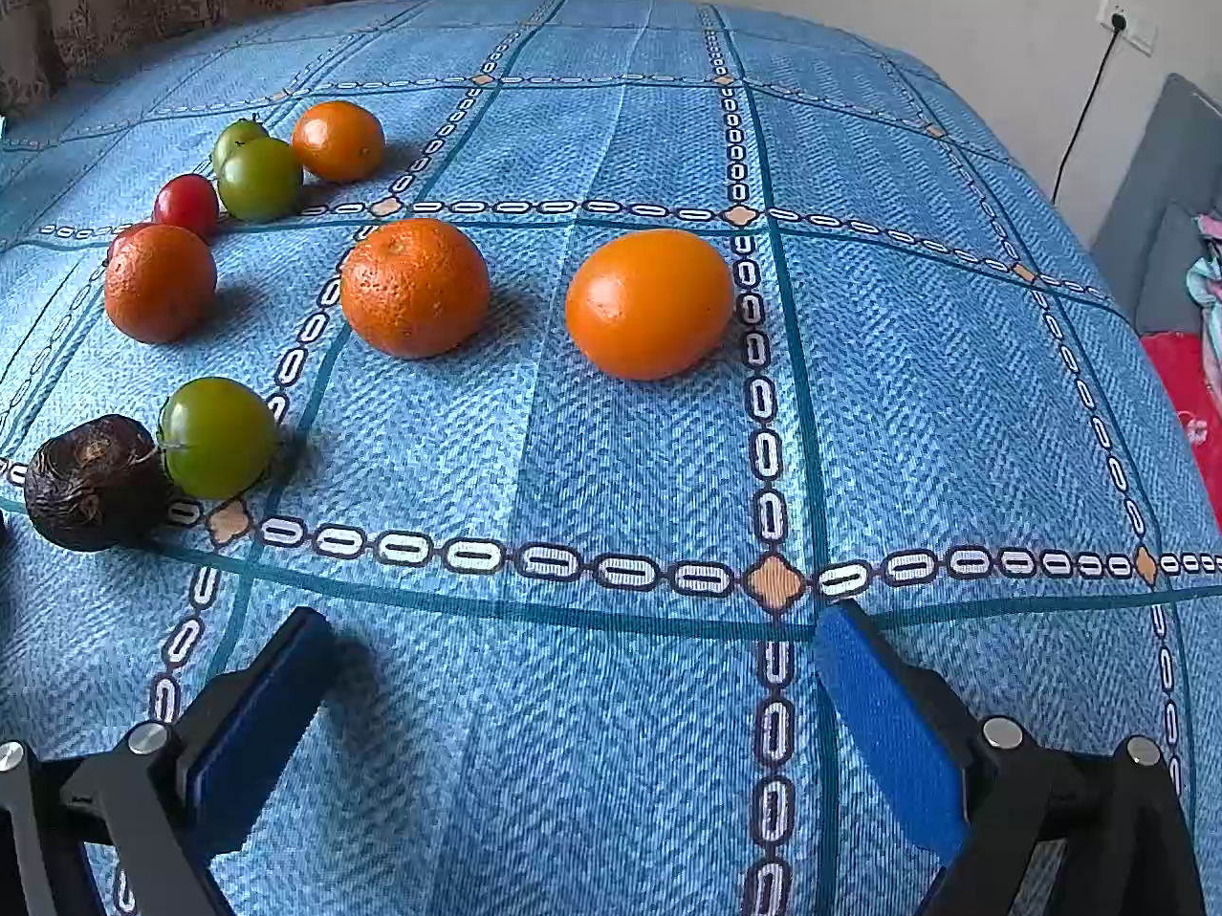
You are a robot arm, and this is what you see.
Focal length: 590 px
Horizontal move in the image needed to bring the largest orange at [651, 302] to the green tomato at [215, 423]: left.
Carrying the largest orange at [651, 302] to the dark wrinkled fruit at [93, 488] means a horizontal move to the left in the frame.
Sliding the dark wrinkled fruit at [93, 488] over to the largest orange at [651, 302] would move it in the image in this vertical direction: up.
